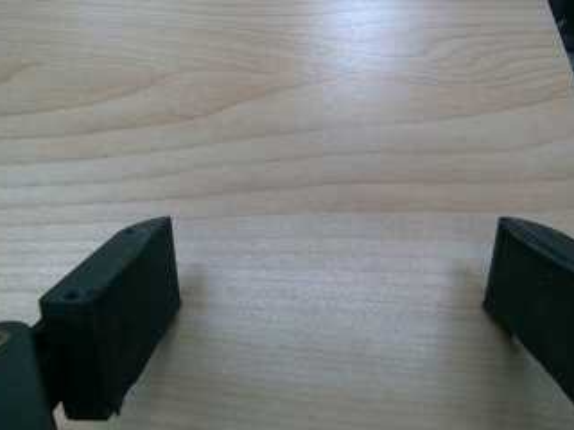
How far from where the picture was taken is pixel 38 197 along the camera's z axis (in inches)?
4.74

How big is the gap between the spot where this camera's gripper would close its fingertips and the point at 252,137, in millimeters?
43

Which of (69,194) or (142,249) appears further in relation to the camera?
(69,194)

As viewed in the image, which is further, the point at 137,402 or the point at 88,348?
the point at 137,402

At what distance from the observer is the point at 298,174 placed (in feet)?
0.398

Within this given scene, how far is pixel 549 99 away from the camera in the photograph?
0.431 feet

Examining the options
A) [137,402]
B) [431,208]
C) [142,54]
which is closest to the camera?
[137,402]

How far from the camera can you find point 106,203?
0.119 metres

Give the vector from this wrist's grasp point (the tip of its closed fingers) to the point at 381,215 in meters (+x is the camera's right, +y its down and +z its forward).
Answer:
(0.015, -0.006, 0.002)

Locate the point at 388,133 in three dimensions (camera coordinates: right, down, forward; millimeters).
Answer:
(33, -27, 127)

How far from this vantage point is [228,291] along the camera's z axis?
105mm

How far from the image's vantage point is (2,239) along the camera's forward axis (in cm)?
11.4

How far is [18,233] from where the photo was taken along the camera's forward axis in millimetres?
115

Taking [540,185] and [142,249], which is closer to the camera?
[142,249]

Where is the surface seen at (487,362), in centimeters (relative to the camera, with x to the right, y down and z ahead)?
(4.9, 3.6, 9.4)

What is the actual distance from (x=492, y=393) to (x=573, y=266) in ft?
0.140

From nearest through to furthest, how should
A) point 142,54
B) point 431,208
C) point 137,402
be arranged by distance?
point 137,402 < point 431,208 < point 142,54

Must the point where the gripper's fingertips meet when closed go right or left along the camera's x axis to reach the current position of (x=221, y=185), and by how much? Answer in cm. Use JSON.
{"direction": "left", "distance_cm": 3.3}

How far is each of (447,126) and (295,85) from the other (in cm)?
5.4

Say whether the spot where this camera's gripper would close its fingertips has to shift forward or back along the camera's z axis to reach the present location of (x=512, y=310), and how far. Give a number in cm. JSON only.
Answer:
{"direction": "back", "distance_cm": 3.3}

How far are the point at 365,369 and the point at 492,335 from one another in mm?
34

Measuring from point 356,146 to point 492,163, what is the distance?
0.043m

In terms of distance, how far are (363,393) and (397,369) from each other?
1.0cm

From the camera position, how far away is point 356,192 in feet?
0.386

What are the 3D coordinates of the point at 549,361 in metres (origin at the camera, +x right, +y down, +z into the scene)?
(0.049, 0.027, 0.070)

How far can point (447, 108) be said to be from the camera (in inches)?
5.17

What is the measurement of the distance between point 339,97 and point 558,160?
0.073 meters
